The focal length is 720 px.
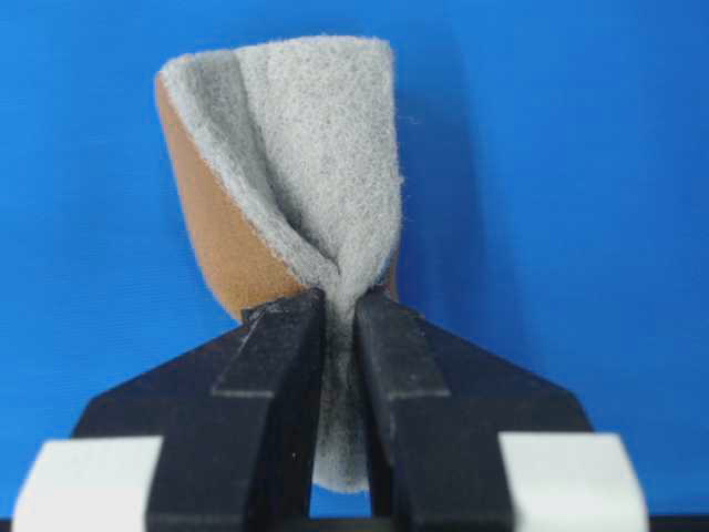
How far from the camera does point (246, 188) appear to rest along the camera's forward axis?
159mm

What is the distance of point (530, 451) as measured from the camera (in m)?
0.073

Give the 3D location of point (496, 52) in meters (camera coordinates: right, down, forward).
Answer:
(0.040, -0.061, 0.198)

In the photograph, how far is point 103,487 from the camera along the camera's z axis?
67 millimetres

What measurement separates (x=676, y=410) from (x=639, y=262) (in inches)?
1.53

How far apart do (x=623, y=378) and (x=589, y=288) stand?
0.079 ft

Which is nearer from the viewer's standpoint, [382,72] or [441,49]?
[382,72]

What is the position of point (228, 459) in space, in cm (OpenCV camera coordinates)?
(-1.2, 1.8, 7.1)

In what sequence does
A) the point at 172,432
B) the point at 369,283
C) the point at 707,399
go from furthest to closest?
the point at 707,399, the point at 369,283, the point at 172,432

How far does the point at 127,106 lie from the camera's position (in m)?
0.195

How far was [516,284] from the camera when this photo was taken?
0.613 ft

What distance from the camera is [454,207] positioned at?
0.190 metres

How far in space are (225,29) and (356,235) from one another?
8.2 cm

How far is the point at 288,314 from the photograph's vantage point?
0.409 feet

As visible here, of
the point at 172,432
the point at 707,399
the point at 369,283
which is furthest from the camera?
the point at 707,399

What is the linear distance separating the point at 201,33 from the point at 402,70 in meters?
0.056

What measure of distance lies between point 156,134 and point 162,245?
0.030 metres

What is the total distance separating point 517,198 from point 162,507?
0.146 m

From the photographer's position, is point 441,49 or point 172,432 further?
point 441,49

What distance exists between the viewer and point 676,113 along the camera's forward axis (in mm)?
195

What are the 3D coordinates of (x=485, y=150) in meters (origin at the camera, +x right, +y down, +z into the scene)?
(0.036, -0.034, 0.193)

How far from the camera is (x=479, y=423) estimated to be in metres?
0.078

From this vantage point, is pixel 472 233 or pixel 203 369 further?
pixel 472 233
